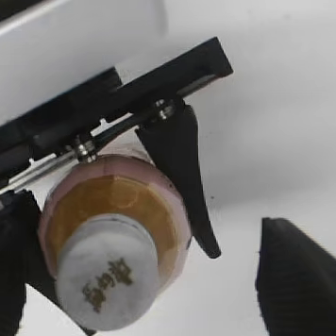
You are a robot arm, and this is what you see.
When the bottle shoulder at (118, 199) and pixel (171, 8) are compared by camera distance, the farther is pixel (171, 8).
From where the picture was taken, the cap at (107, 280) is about 135 mm away.
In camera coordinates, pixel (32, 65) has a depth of 121 mm.
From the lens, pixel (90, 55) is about 124 mm away.
